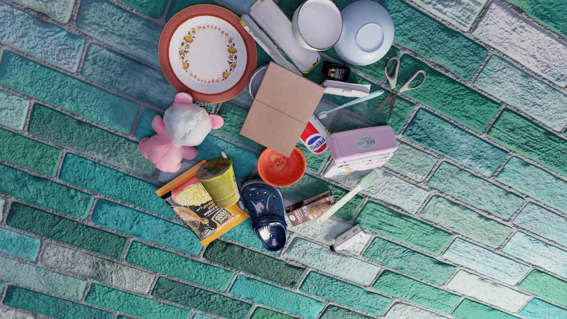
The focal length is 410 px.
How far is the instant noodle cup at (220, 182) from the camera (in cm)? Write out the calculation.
Edges: (207, 162), (236, 202)
Physical size ≈ 13.1 cm
Size in pixels = sqrt((236 - 207)^2 + (202 - 162)^2) = 49 px
Distance from the camera = focal length * physical size / size in pixels = 410 * 13.1 / 49 = 109.6 cm
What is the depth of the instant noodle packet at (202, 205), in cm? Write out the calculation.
Edges: (179, 174), (224, 233)
Physical size ≈ 20.5 cm
Size in pixels = sqrt((224 - 179)^2 + (233 - 174)^2) = 74 px
Distance from the camera = focal length * physical size / size in pixels = 410 * 20.5 / 74 = 113.6 cm
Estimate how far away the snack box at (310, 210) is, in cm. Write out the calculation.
Edges: (288, 217), (334, 199)
Physical size ≈ 14.3 cm
Size in pixels = sqrt((334 - 288)^2 + (217 - 199)^2) = 49 px
Distance from the camera = focal length * physical size / size in pixels = 410 * 14.3 / 49 = 119.7 cm
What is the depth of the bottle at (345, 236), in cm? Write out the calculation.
Edges: (330, 249), (363, 229)
Physical size ≈ 11.7 cm
Size in pixels = sqrt((363 - 330)^2 + (249 - 229)^2) = 39 px
Distance from the camera = focal length * physical size / size in pixels = 410 * 11.7 / 39 = 123.0 cm
